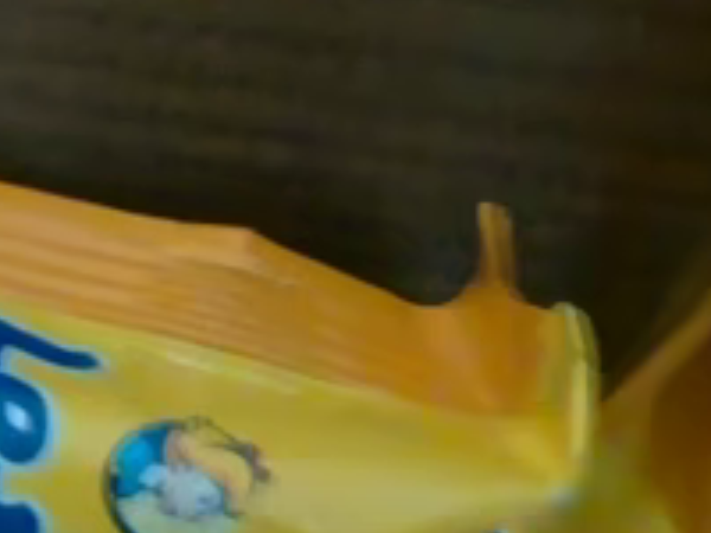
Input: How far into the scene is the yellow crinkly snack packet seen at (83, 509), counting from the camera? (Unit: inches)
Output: The yellow crinkly snack packet seen at (83, 509) sits about 2.4 in away.
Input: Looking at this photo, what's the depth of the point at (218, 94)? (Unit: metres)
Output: I'd estimate 0.080 m.
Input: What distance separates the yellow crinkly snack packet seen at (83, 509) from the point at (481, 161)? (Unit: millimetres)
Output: My estimate is 38 mm.
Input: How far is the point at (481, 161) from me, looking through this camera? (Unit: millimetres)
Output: Depth: 84 mm.
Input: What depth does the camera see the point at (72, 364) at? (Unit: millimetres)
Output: About 61 mm from the camera.
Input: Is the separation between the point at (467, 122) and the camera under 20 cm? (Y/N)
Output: Y
